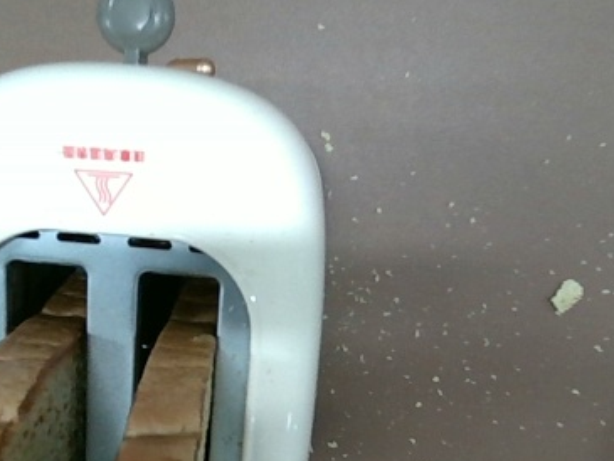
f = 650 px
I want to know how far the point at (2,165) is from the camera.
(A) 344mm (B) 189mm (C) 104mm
(B) 189mm
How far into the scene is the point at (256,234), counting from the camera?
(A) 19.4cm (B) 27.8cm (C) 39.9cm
(A) 19.4cm
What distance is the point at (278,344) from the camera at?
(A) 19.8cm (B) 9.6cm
(A) 19.8cm
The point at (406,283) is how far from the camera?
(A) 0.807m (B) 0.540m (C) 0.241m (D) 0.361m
(D) 0.361m
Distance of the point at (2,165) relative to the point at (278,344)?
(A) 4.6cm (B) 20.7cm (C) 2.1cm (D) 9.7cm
(D) 9.7cm
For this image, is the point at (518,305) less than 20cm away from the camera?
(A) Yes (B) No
(B) No
